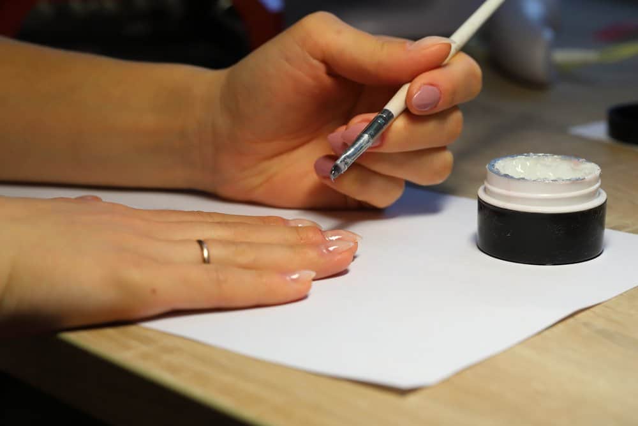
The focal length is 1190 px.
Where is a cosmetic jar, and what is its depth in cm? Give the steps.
Location: (541, 209)
Opposite edges: (479, 208), (605, 209)
Span in the image = sqrt((605 - 479)^2 + (209 - 208)^2) = 126 px
True span: about 4.4 cm
Depth = focal length * true span / span in the image = 1190 * 4.4 / 126 = 41.6 cm
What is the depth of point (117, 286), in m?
0.37
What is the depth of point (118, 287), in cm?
37.2
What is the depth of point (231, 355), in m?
0.36
